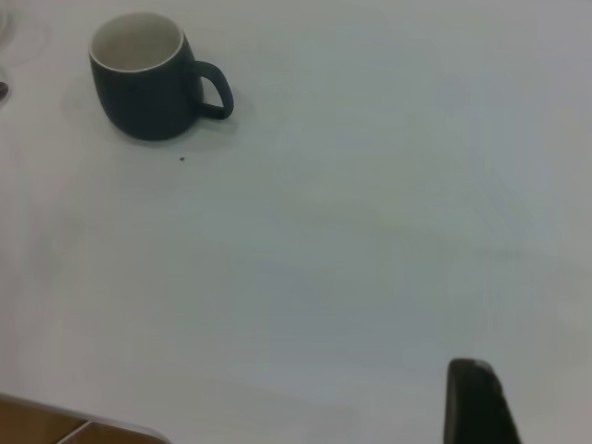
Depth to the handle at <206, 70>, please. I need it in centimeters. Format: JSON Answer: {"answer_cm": 56.5}
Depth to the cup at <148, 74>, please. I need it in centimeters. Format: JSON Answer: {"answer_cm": 52.7}
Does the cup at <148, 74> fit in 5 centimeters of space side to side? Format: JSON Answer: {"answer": false}
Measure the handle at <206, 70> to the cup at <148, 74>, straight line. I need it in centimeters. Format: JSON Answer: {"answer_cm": 5.6}
